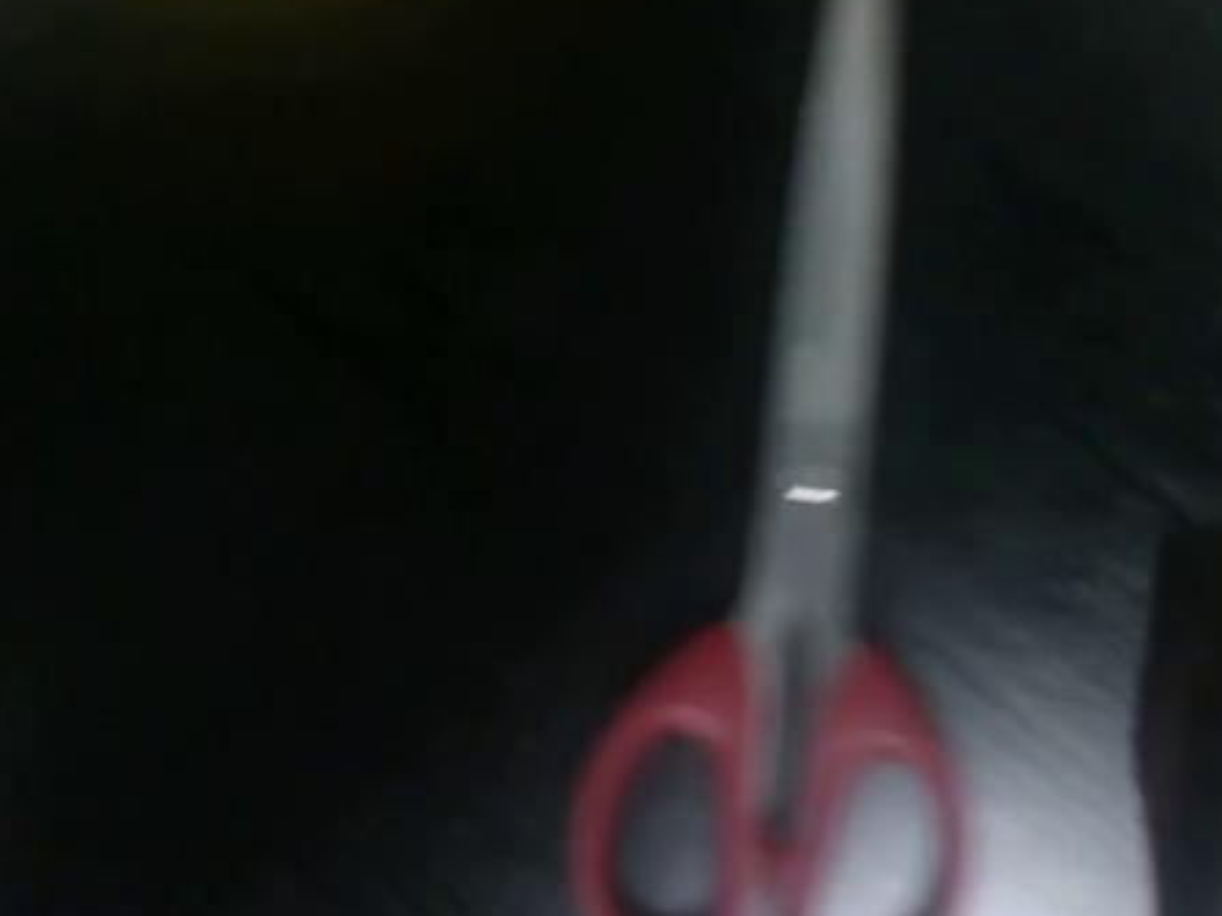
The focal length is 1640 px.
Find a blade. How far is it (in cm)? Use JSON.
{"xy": [807, 531], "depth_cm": 25.9}
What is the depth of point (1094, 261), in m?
0.254
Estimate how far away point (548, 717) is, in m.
0.262
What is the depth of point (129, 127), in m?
0.252
